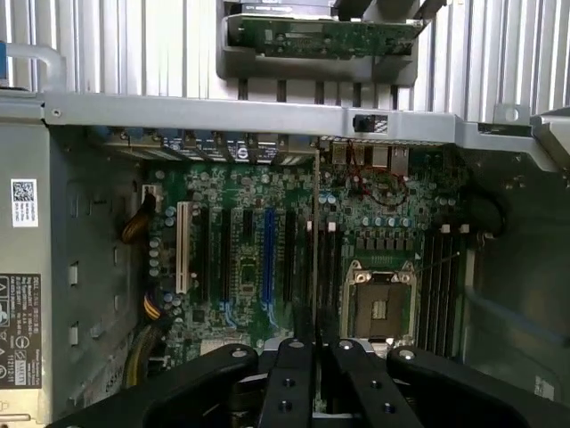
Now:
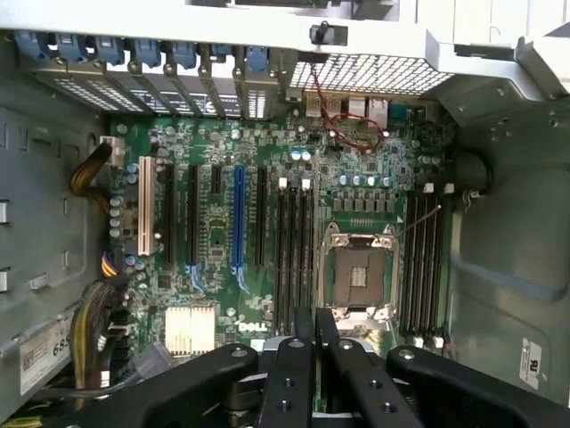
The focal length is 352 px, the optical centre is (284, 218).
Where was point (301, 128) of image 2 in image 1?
[327, 174]
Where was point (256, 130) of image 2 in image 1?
[284, 175]
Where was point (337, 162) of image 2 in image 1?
[360, 204]
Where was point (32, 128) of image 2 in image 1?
[94, 193]
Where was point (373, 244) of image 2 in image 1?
[393, 280]
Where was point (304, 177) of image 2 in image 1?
[329, 220]
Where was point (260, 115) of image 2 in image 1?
[291, 163]
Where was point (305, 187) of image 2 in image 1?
[330, 229]
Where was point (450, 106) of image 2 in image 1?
[467, 159]
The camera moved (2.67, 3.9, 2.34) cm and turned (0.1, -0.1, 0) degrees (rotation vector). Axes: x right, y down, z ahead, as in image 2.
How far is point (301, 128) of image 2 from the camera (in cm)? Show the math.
In image 1: (327, 174)
Lens distortion: small
Without the rotation = (327, 174) rotated by (-0.1, 0.1, 0) degrees = (328, 175)
Parallax in y = 175 - 128 = 47 px
Pixels from centre = 175 - 218 = -43 px
Depth = (focal length * move down - pixels from centre * move ahead) / parallax = (352 * 3.9 - (-43) * 2.34) / 47 = (1372.8 - (-100.62)) / 47 = 1473.42 / 47 = 31.3 cm
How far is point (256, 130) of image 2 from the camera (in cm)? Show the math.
In image 1: (284, 175)
Lens distortion: small
Without the rotation = (284, 175) rotated by (-0.1, 0.1, 0) degrees = (285, 176)
Parallax in y = 176 - 130 = 46 px
Pixels from centre = 176 - 218 = -42 px
Depth = (focal length * move down - pixels from centre * move ahead) / parallax = (352 * 3.9 - (-42) * 2.34) / 46 = (1372.8 - (-98.28)) / 46 = 1471.08 / 46 = 32.0 cm
